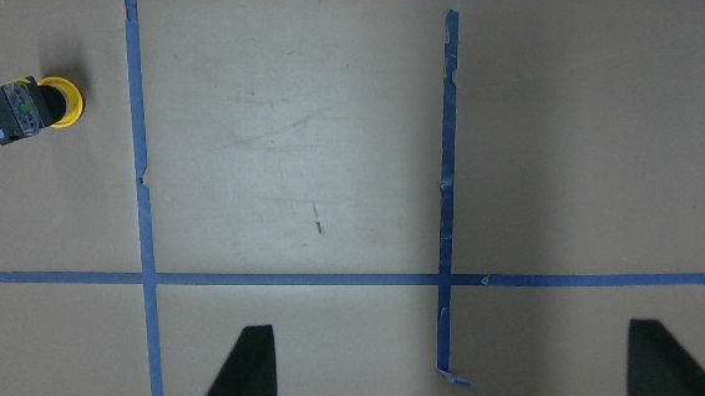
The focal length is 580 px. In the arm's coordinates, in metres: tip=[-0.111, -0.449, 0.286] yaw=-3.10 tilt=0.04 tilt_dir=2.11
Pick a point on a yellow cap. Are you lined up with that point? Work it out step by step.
Yellow cap: at (62, 85)
Going straight down, the gripper lands at: (413, 146)
Offset right in the image ~ -0.260 m
Offset up in the image ~ 0.055 m
Image right, in the arm's axes = (cos(yaw), sin(yaw)) = (cos(-3.10), sin(-3.10)) = (-0.999, -0.042)
Image up, in the arm's axes = (-sin(yaw), cos(yaw)) = (0.042, -0.999)
Move = offset right * image right + offset up * image up = -0.260 * (-0.999, -0.042) + 0.055 * (0.042, -0.999) = (0.262, -0.044) m
Goal = tip + move = (-0.111, -0.449) + (0.262, -0.044) = (0.151, -0.493) m
Length of the move = sqrt(0.262**2 + (-0.044)**2) = 0.266 m
Lined up (within 0.02 m)? 0.266 >= 0.02, so no
